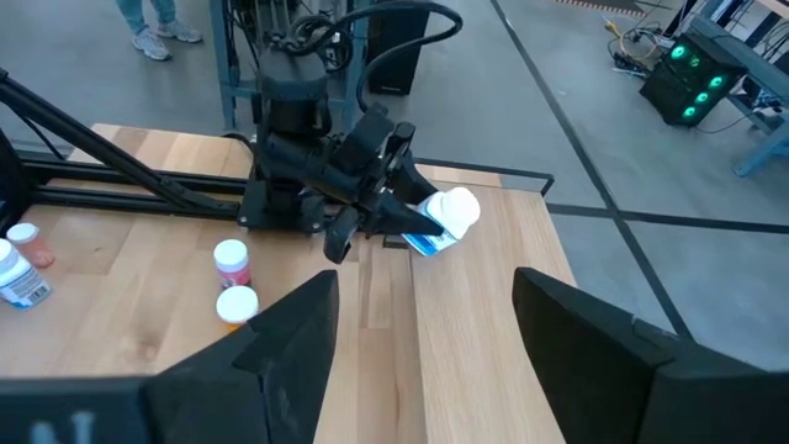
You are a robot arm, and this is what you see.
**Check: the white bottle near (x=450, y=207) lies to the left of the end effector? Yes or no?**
no

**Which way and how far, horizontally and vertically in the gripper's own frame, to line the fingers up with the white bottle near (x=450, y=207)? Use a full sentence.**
In the tool frame, pointing the fingers straight at the white bottle near (x=450, y=207) calls for a shift of 0.050 m to the right and 0.082 m down.

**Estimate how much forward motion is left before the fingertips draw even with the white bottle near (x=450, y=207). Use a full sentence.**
To be level with the white bottle near (x=450, y=207), the gripper must still advance 0.304 m.

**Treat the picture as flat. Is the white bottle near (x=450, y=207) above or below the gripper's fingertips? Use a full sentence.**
In the picture, the white bottle near (x=450, y=207) is above the gripper's fingertips.

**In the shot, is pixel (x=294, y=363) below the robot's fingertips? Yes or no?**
Yes.

